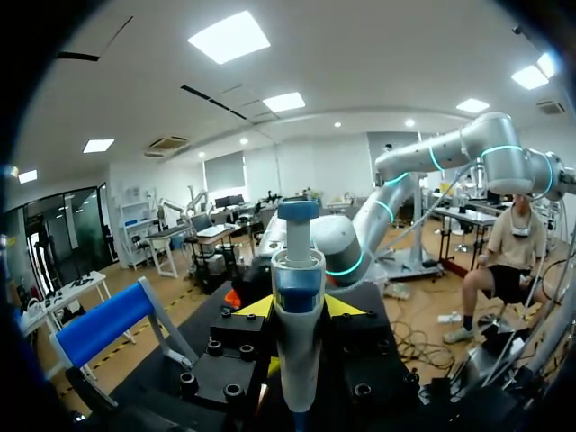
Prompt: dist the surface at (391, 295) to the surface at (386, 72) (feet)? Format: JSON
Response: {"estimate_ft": 9.0}

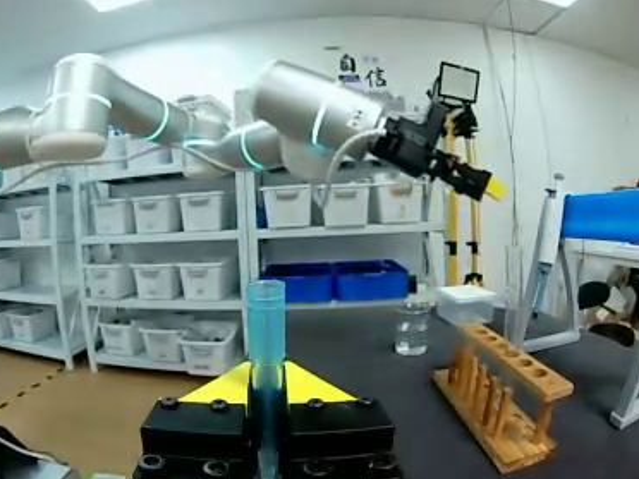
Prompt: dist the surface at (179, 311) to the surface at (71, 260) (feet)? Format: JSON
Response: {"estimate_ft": 3.5}

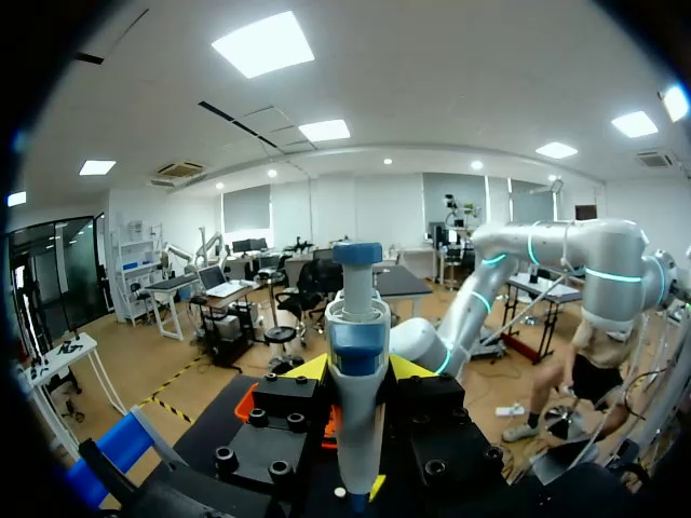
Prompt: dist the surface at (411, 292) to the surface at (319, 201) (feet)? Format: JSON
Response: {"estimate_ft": 12.9}

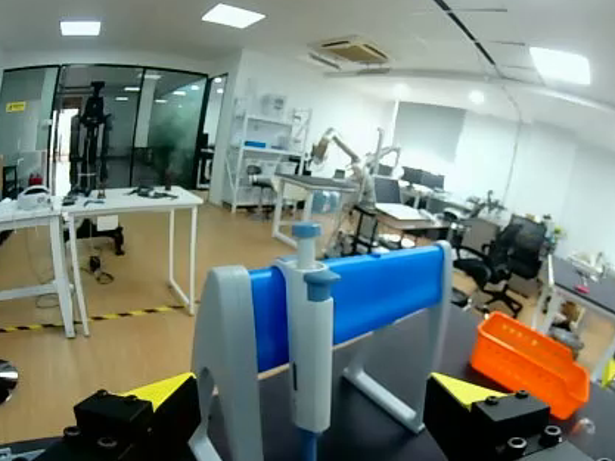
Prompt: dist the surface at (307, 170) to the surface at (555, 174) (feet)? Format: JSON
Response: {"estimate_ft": 13.7}

